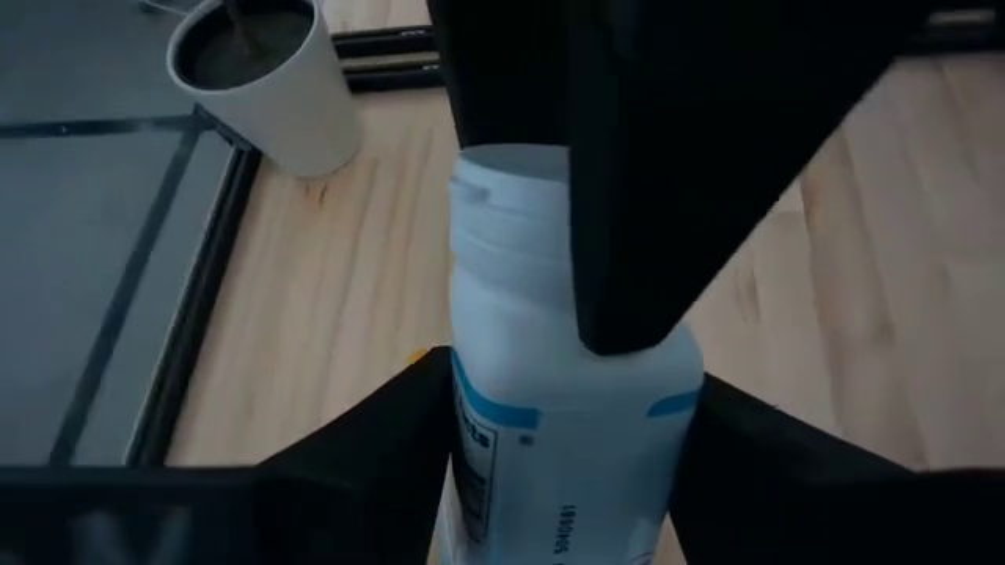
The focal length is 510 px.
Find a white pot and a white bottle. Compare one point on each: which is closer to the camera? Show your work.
White pot: at (291, 110), depth ≈ 42.9 cm
White bottle: at (573, 416), depth ≈ 7.3 cm
Comparison: 7.3 < 42.9
Answer: white bottle
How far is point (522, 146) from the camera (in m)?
0.09
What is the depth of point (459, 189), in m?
0.08
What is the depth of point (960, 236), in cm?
40.2
